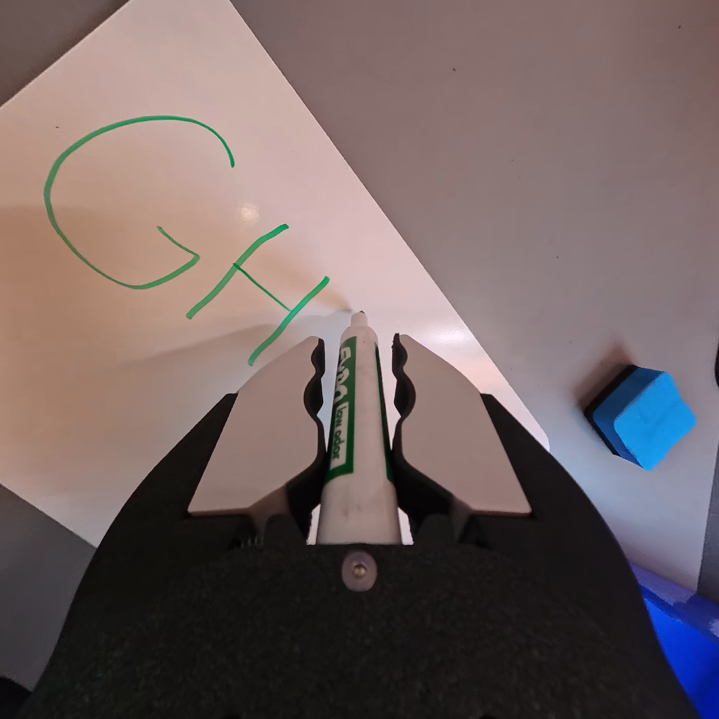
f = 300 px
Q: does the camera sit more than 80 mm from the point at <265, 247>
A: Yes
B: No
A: A
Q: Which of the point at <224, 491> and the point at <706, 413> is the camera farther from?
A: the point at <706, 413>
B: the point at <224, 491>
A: A
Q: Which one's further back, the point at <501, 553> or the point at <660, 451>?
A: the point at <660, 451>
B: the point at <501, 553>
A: A
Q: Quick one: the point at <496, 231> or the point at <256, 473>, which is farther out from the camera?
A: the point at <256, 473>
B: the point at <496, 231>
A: B
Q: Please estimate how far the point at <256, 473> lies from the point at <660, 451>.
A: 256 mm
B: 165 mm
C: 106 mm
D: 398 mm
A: A
